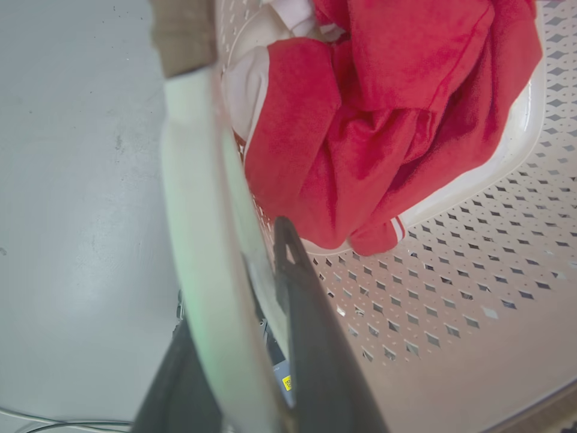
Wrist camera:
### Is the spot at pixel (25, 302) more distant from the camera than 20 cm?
Yes.

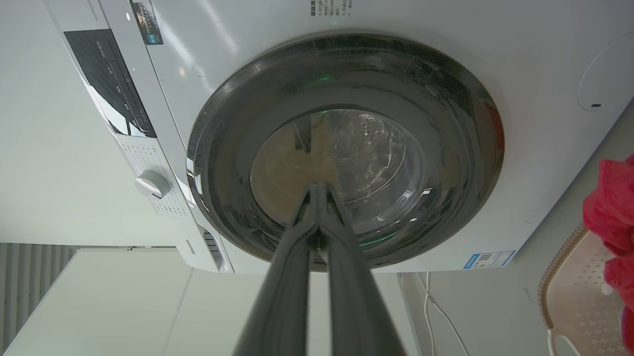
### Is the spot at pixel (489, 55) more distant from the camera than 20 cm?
Yes.

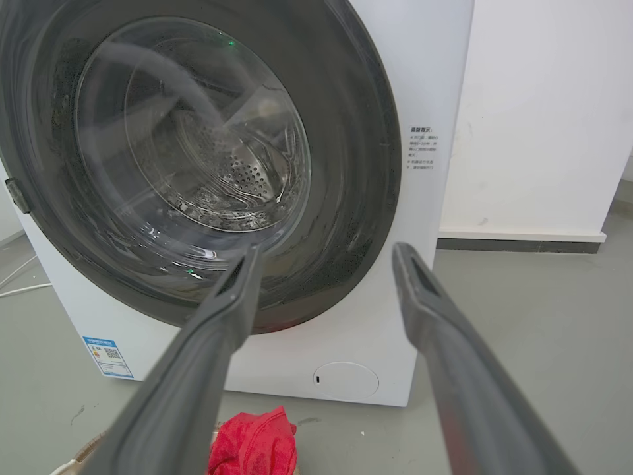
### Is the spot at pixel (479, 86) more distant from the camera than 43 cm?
Yes.

